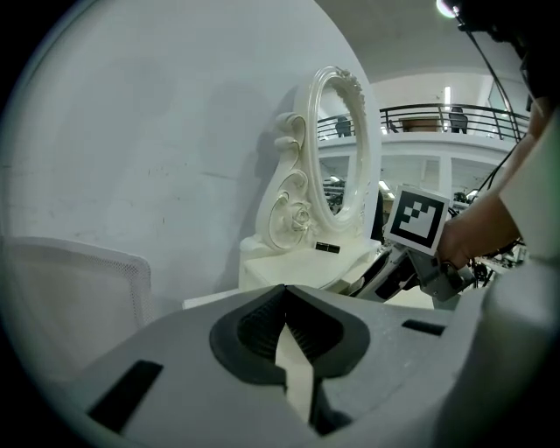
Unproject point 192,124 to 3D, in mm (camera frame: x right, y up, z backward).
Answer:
(-181, 198, -200)

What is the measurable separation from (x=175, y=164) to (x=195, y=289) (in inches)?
10.79

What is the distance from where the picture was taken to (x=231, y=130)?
0.826ft

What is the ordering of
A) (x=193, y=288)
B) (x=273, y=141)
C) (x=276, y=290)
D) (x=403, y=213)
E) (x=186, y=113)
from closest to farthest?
(x=276, y=290) → (x=403, y=213) → (x=186, y=113) → (x=193, y=288) → (x=273, y=141)

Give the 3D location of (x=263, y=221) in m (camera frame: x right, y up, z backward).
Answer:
(-0.036, 0.001, -0.262)

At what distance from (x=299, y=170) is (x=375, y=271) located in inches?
10.20

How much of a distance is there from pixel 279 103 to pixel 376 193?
3.245 feet

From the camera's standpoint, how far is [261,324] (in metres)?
0.071

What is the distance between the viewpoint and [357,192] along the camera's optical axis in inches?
24.17

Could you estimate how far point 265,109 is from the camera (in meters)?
0.285

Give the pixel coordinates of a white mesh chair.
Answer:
(70,281)

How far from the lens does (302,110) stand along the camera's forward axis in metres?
0.259

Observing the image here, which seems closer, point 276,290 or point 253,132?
point 276,290

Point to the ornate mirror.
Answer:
(342, 157)

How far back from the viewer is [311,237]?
0.380 m

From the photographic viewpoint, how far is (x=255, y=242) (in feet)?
0.873

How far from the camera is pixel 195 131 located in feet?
0.683

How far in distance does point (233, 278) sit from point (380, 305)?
0.328 meters

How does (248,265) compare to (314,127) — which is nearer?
(248,265)
